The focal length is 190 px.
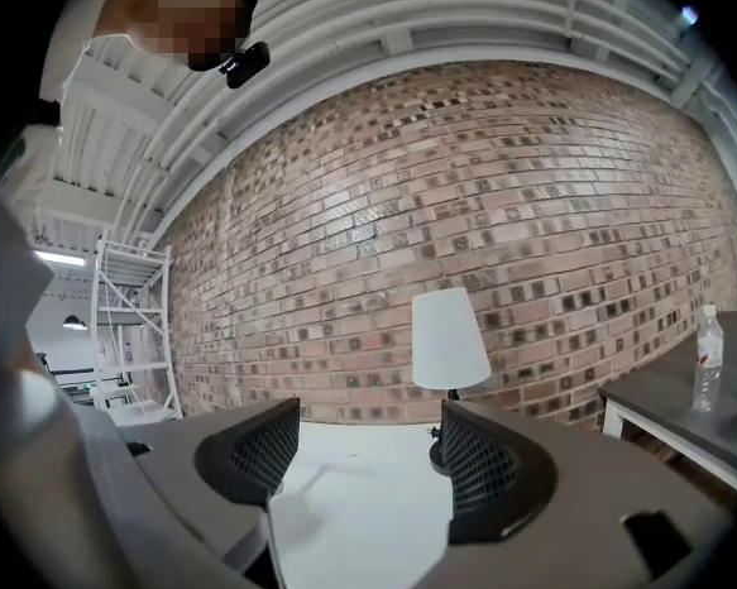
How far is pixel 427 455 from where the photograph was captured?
367 millimetres

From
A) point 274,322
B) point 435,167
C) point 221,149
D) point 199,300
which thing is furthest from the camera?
point 221,149

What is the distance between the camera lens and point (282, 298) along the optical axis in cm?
73.0

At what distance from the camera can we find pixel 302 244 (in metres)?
0.725

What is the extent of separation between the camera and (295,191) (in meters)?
0.776

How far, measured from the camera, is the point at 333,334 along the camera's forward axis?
0.643m

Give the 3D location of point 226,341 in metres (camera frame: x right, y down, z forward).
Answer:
(-0.729, 0.239, 0.830)

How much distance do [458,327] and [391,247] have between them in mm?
373

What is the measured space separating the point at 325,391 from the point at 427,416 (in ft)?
1.184

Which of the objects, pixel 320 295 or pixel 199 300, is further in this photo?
pixel 199 300

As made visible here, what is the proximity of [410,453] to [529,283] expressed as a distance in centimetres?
57.7

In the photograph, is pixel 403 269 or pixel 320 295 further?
pixel 320 295

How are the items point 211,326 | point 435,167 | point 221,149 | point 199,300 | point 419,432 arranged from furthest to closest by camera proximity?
point 221,149
point 199,300
point 211,326
point 435,167
point 419,432

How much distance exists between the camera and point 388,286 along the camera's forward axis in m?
0.599

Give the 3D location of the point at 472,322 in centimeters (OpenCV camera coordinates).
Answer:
(18.8, 5.1, 31.9)

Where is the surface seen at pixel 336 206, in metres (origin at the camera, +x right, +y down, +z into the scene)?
(-0.121, -0.339, 0.694)

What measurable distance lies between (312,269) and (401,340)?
408 millimetres

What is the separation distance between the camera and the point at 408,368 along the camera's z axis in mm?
551

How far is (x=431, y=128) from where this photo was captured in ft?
1.998

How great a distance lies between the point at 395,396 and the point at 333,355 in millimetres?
248

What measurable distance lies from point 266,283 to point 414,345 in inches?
26.94

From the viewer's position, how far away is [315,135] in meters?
0.792

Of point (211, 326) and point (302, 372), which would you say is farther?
point (211, 326)
